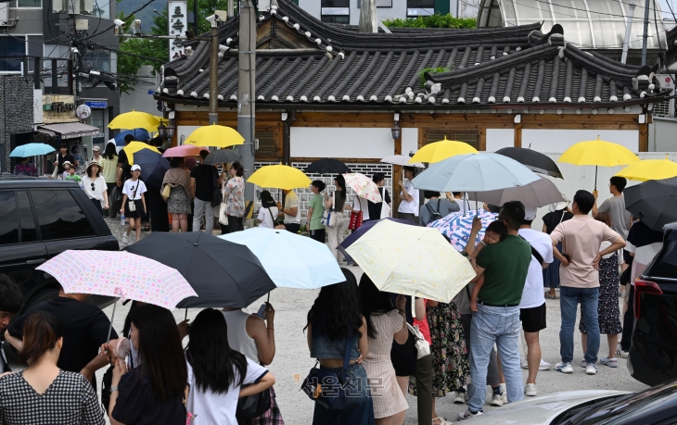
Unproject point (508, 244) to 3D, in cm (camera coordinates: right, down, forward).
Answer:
(139, 27, 662)

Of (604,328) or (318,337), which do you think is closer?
(318,337)

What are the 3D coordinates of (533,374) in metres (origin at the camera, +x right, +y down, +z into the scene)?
(1.79, 1.49, 7.40)

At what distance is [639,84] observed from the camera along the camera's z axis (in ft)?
54.6

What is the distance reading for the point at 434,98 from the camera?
1698 cm

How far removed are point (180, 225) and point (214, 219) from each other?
2.41 m

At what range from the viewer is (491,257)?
661 cm

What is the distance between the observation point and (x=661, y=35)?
32.4 meters

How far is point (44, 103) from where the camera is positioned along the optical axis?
32.7m

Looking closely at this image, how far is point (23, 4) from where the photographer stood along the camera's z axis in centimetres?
4066

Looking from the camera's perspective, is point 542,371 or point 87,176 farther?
point 87,176

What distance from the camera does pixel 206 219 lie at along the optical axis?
15.1 meters

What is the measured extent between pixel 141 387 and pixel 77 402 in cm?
31

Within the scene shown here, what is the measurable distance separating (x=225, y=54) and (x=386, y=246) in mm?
15734

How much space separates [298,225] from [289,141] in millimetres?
4739

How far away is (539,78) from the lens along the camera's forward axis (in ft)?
58.3

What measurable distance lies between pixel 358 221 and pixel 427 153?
12.7 ft

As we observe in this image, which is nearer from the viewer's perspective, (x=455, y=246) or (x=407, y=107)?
(x=455, y=246)

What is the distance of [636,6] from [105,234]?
31.6 m

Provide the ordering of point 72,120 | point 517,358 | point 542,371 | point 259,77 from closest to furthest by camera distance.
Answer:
point 517,358
point 542,371
point 259,77
point 72,120

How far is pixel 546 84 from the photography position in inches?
695

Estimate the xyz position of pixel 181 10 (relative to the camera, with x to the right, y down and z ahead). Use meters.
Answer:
(-5.09, -6.54, 26.16)

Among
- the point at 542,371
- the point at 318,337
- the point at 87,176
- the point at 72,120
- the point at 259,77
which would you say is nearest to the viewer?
the point at 318,337
